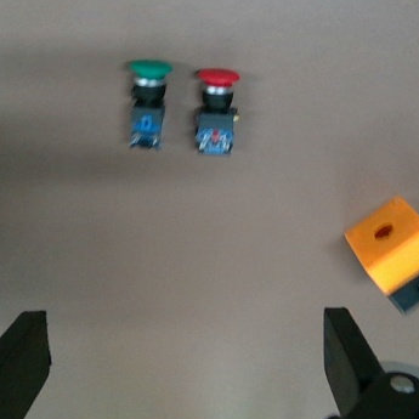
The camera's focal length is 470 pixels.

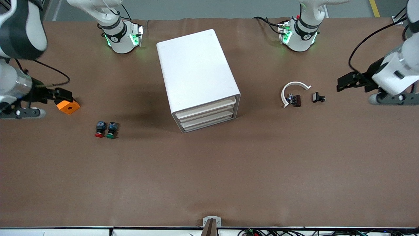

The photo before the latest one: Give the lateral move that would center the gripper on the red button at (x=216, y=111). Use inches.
right: 0.5 in
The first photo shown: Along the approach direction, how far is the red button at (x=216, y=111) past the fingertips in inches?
11.3 in
